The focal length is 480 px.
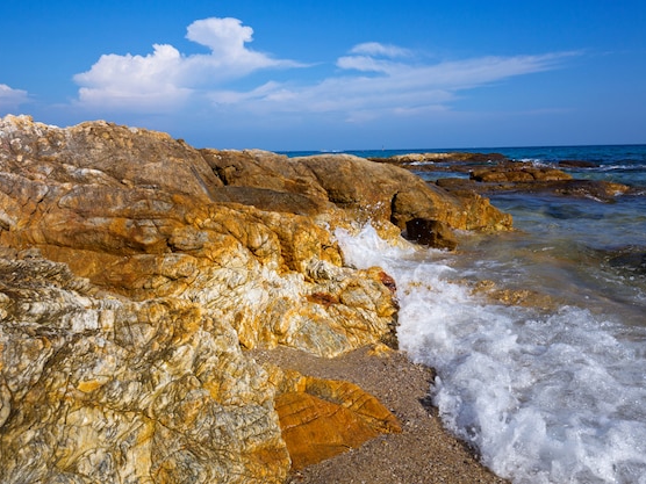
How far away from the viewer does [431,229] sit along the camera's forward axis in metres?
14.9

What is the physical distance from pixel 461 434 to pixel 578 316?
4745 millimetres

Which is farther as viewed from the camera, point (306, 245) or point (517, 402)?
point (306, 245)

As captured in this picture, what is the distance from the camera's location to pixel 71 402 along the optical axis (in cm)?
349

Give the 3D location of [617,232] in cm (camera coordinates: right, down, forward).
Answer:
(1021, -32, 1691)

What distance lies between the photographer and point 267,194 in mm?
12424

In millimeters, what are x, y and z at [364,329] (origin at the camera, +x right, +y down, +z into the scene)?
(675, 1427, 7944)

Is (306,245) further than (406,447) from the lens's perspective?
Yes

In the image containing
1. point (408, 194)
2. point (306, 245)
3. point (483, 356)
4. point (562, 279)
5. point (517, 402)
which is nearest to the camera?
point (517, 402)

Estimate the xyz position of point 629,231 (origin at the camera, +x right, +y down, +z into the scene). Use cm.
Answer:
(1072, -37, 1709)

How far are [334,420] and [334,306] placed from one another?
3089 mm

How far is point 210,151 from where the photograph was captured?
15754mm

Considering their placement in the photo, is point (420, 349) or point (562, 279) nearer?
point (420, 349)

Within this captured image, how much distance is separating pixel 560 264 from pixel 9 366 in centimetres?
1255

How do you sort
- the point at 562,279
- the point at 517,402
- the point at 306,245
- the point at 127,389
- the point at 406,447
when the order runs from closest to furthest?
the point at 127,389 → the point at 406,447 → the point at 517,402 → the point at 306,245 → the point at 562,279

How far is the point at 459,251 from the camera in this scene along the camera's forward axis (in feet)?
46.7

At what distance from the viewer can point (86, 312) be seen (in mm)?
3972

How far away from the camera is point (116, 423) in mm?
3659

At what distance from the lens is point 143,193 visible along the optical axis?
7481 mm

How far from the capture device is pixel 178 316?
4.56 metres

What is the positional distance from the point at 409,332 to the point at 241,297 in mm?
2862

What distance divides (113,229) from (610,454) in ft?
21.8

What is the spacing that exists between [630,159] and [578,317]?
67409mm
